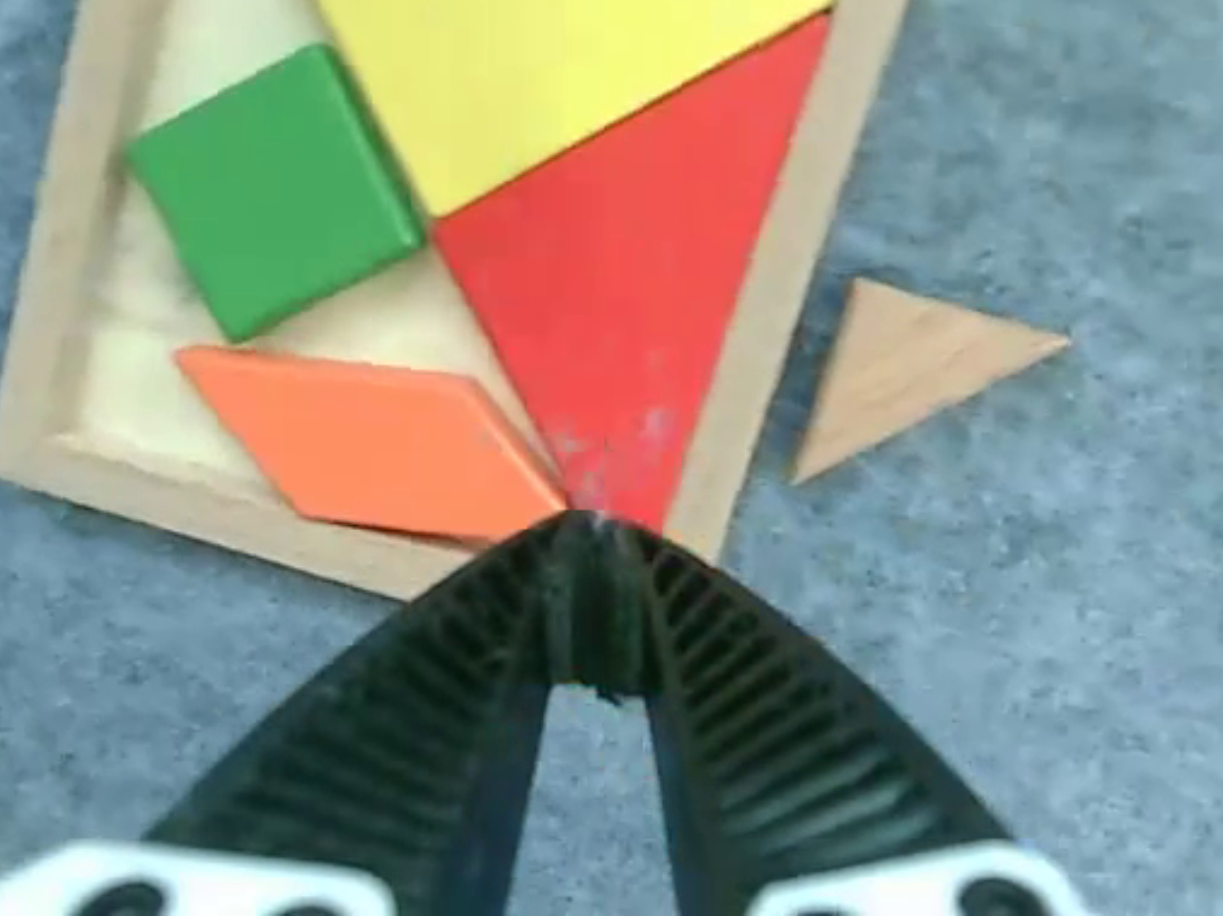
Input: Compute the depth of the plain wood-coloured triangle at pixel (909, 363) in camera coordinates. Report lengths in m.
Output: 0.169 m.
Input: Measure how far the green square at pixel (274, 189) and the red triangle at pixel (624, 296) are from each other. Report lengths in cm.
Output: 5.6 cm.
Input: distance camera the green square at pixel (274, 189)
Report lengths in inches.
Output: 6.6 in.
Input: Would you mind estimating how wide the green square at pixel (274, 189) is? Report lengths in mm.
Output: 37 mm.
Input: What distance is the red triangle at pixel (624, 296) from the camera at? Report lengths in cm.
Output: 16.9 cm.
